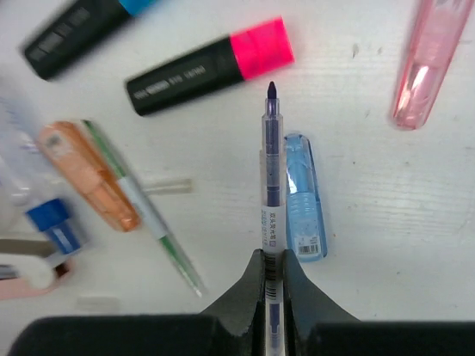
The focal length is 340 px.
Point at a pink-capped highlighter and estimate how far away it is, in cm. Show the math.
Location: (441, 19)
Endpoints: (407, 52), (448, 68)
Span in pixels = √((448 - 407)² + (68 - 52)²) = 44 px
Actual span ≈ 2.5 cm
Depth = focal length · actual span / span in pixels = 340 · 2.5 / 44 = 19.3 cm
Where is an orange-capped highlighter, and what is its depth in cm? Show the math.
Location: (63, 142)
Endpoints: (50, 125), (138, 225)
Span in pixels = √((138 - 50)² + (225 - 125)²) = 133 px
Actual span ≈ 8.5 cm
Depth = focal length · actual span / span in pixels = 340 · 8.5 / 133 = 21.7 cm
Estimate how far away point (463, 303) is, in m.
0.24
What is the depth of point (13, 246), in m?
0.24
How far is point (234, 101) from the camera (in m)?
0.22
